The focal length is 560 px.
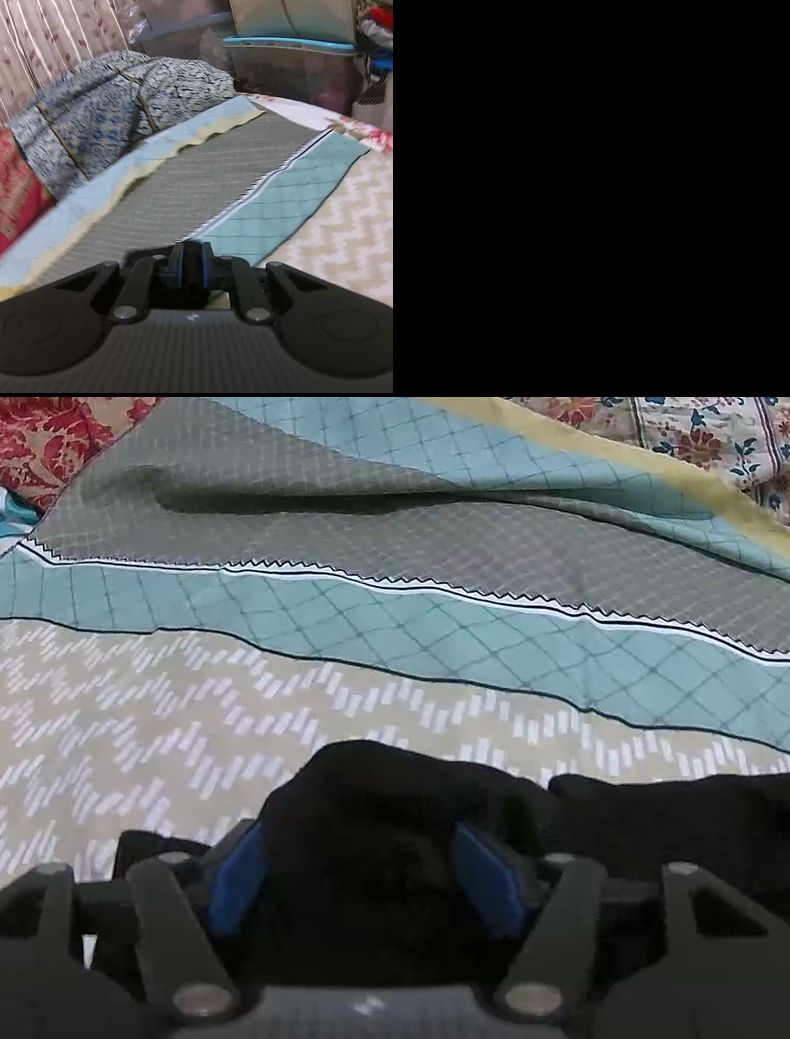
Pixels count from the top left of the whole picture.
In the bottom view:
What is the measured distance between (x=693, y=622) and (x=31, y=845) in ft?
1.135

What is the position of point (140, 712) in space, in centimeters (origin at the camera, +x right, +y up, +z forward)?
(-11.4, 0.1, 23.1)

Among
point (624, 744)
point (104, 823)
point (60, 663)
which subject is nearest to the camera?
point (104, 823)

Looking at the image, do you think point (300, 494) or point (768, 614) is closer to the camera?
point (768, 614)

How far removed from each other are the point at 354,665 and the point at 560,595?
0.132 m

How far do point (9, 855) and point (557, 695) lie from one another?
240mm

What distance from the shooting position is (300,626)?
28.5 centimetres

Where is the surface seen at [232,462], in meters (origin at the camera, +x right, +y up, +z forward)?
(-0.132, 0.208, 0.408)

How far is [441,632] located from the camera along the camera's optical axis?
0.922 ft

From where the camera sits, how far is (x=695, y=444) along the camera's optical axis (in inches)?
14.09

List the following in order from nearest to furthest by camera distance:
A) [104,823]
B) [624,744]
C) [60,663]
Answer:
[104,823] → [624,744] → [60,663]

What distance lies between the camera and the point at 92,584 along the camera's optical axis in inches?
13.06

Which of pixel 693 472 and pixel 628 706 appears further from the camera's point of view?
pixel 693 472

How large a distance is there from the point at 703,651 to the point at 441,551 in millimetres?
174

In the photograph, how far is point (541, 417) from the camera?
376mm

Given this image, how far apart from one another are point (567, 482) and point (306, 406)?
232 mm

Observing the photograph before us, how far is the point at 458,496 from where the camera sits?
387 millimetres

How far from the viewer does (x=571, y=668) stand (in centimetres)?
26.0

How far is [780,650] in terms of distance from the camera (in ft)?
0.888

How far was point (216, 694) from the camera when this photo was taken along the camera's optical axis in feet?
0.785

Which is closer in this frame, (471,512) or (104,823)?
(104,823)

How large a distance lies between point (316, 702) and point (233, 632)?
7.6 cm

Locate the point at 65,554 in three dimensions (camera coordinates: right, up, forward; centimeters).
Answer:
(-25.7, 12.7, 36.7)
